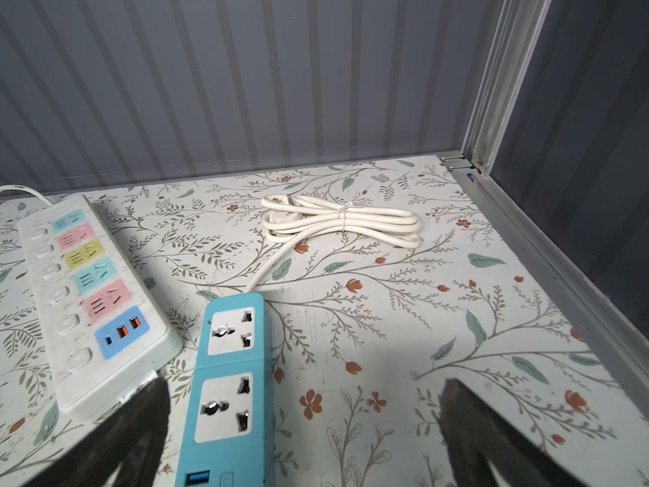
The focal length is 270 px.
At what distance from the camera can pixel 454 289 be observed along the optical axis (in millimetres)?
259

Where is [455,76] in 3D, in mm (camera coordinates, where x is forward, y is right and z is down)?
(407, 189, -228)

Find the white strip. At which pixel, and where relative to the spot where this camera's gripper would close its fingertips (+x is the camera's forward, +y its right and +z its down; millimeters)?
(95, 303), offset (131, -193, 1)

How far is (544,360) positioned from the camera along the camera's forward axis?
21.3cm

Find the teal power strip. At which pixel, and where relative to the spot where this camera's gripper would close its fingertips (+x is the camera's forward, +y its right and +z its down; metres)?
(231, 380), offset (0.084, -0.054, 0.037)

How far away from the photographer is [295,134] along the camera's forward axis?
1.447 ft

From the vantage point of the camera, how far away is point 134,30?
0.332m

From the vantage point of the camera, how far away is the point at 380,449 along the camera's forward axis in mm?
178

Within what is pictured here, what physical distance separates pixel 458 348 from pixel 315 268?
0.140 m

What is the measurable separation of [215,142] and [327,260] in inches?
11.43

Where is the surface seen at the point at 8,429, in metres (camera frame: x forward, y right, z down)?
(0.188, -0.234, 0.129)

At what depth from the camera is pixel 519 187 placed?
15.88 inches

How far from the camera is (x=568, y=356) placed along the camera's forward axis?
214 mm

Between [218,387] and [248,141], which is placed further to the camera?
[248,141]

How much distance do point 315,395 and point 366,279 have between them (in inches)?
4.36

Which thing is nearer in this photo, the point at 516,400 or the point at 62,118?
the point at 516,400

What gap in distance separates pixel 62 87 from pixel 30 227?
203 millimetres

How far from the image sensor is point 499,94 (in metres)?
0.405

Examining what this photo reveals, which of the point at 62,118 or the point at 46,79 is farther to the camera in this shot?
the point at 62,118
